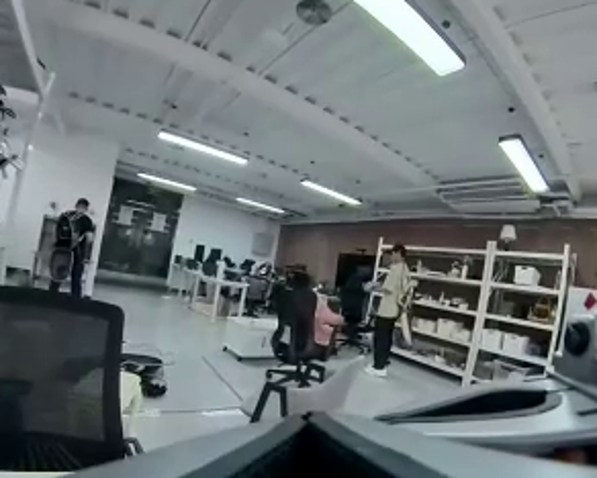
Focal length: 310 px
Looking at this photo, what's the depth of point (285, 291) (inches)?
I'd say 109.6 in.
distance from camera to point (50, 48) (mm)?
Around 2568 mm.
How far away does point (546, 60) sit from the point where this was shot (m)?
I'd estimate 1.779 m.
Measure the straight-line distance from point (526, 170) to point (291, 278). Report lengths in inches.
Approximately 103.6 in.
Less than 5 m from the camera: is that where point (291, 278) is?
Yes.
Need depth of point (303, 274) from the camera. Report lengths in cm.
Looks like 276.4 cm.
